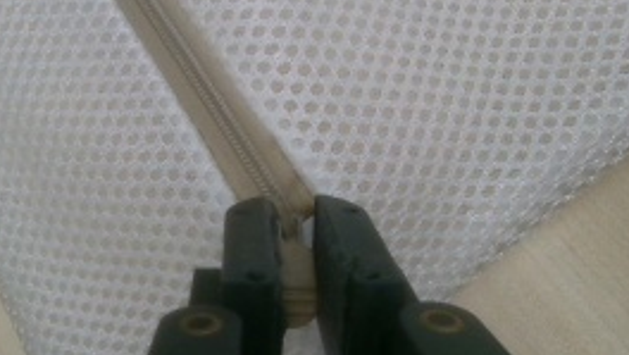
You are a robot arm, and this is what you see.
Operator: Not the pixel distance, the real one: how far is the surface at (41, 110) from the surface at (125, 303)?
Robot: About 5.6 centimetres, straight-line.
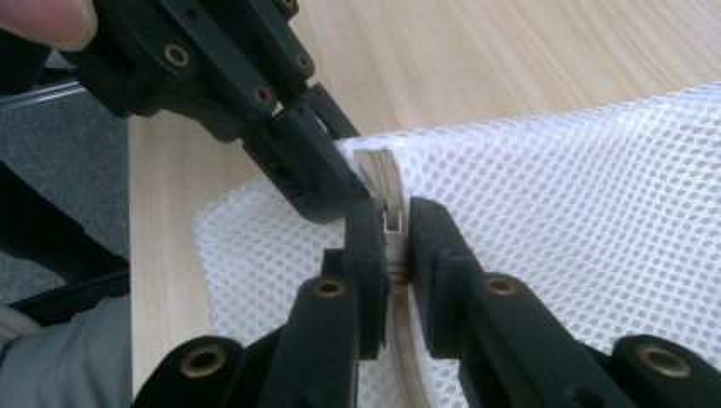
Operator: Not the pixel distance, the real one: how far is the surface at (50, 182) from the surface at (274, 34)?
Robot: About 123.5 centimetres, straight-line.
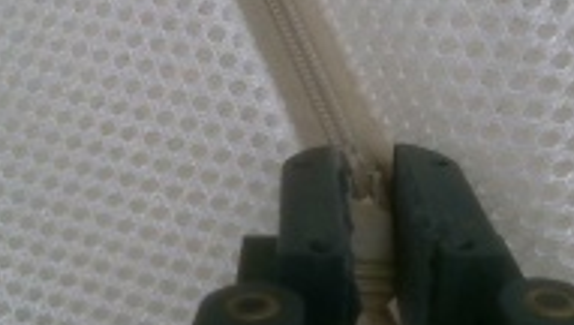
Operator: Not the pixel distance, the real one: how far is the surface at (190, 64) from the surface at (25, 7)?
Robot: About 3.7 centimetres, straight-line.
